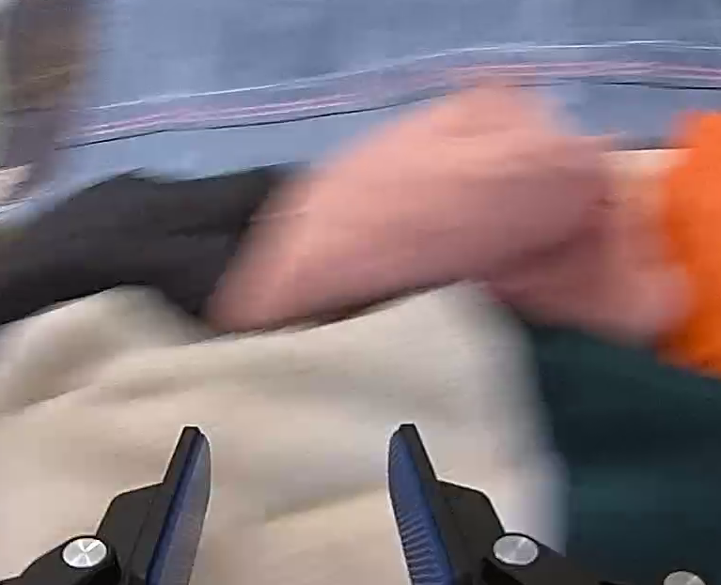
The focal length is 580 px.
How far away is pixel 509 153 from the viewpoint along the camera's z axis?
0.259 meters

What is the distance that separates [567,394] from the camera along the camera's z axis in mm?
203

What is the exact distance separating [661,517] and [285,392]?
0.506 feet

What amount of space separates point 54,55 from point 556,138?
127.3 cm

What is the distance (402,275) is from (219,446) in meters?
0.114

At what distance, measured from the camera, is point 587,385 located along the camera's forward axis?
0.201 metres

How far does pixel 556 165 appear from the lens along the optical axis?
0.242m

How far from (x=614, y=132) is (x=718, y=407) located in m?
0.666

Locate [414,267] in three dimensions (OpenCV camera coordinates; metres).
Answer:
(0.025, -0.012, 0.271)

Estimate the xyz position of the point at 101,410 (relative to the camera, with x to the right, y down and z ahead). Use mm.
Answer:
(-117, 54, 243)

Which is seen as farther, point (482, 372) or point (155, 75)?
point (155, 75)

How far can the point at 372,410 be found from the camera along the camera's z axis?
8.83 inches

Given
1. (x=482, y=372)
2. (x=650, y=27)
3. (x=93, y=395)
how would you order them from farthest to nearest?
1. (x=650, y=27)
2. (x=93, y=395)
3. (x=482, y=372)

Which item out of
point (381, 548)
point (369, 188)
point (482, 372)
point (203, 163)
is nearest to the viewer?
point (381, 548)

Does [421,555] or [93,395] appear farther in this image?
[93,395]

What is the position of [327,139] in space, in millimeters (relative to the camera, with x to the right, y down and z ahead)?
(-49, -238, 881)

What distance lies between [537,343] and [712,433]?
0.080 m

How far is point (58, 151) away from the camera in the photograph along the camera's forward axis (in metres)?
1.065

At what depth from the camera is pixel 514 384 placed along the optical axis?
21.4 cm

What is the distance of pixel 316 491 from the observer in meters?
0.209

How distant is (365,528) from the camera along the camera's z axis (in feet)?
0.642

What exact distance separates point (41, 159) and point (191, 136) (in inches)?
17.78

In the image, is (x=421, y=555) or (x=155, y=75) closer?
(x=421, y=555)
